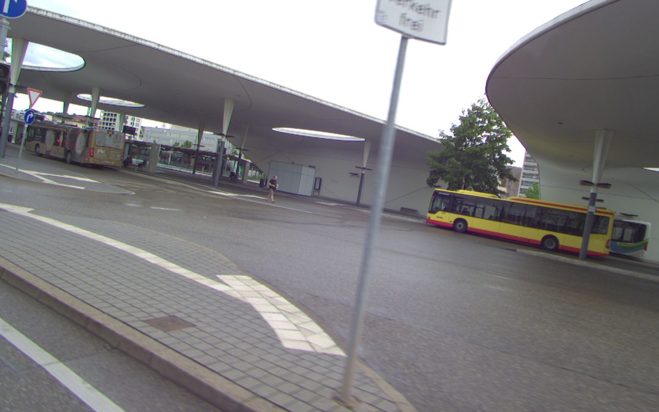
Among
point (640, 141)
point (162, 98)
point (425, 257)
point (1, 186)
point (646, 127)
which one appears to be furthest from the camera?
point (162, 98)

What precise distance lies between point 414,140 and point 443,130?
477 centimetres

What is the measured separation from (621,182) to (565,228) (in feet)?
50.0

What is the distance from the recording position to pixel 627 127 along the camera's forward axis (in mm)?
19877

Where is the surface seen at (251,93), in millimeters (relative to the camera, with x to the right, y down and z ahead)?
(-5504, -7733, 30421)

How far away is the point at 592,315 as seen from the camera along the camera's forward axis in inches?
309

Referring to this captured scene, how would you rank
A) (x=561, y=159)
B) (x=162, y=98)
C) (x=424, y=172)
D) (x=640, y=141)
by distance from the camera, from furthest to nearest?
(x=424, y=172), (x=162, y=98), (x=561, y=159), (x=640, y=141)

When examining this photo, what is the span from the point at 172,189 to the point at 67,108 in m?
33.3

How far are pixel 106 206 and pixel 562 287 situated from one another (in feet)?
44.1

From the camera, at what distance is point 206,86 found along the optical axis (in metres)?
30.1

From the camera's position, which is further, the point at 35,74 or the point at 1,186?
the point at 35,74

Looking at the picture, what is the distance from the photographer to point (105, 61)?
2847 cm

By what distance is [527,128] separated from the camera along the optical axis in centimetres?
2548

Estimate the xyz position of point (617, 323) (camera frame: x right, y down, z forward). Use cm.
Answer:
(513, 201, 742)

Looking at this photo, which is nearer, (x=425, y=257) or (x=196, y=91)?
(x=425, y=257)

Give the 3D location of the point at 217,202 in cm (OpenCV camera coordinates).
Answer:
(-545, -15, 2105)

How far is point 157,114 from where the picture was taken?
5576 centimetres

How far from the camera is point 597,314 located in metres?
8.03

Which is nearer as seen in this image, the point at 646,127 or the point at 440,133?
the point at 646,127

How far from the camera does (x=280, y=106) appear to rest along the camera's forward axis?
32.9 metres

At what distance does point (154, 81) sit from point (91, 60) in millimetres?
4222

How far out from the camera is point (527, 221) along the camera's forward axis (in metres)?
29.5

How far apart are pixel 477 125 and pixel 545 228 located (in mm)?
8918
